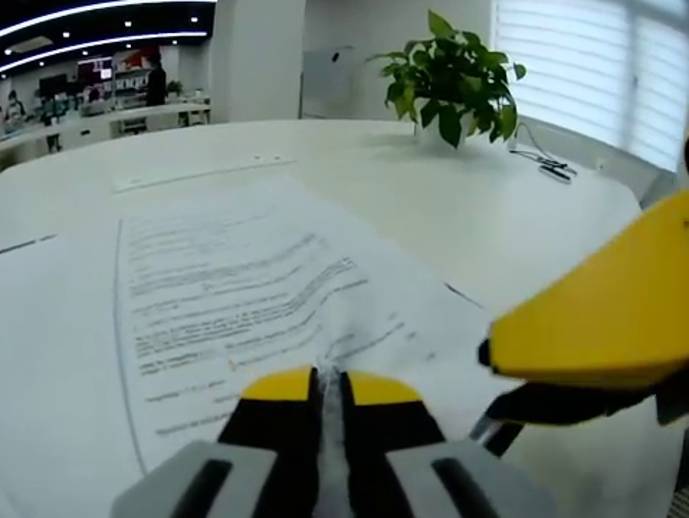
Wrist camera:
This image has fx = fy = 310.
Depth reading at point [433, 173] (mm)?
481 mm.

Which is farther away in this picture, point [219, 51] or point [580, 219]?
Point [219, 51].

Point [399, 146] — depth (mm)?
690 mm.

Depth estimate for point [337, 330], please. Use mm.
147 mm.

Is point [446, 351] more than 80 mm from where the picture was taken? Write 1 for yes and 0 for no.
1

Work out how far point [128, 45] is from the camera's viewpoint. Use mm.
3922 mm.

